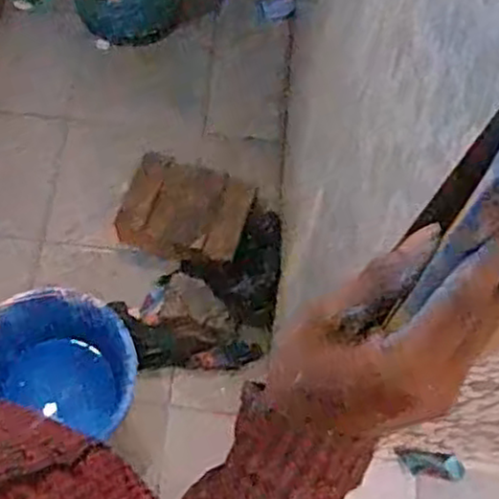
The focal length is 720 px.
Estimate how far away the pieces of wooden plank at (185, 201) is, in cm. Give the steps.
Edges: (122, 195), (243, 232)
Physical size ≈ 25.7 cm
Size in the image = √((243 - 122)² + (232 - 195)²) = 127 px
Depth = focal length × physical size / size in the image = 720 × 25.7 / 127 = 145.7 cm
